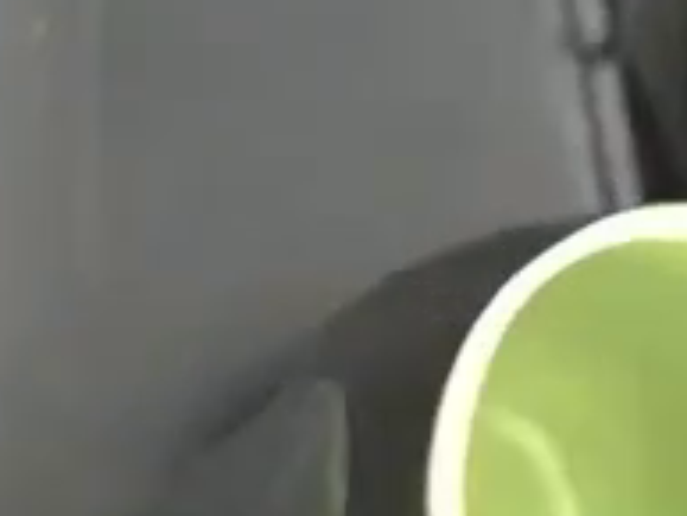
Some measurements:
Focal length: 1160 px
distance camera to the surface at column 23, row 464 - 213 mm
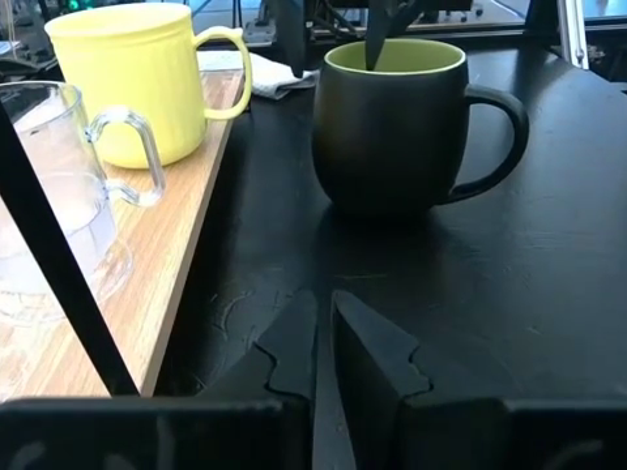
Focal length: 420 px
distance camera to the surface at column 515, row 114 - 246 mm
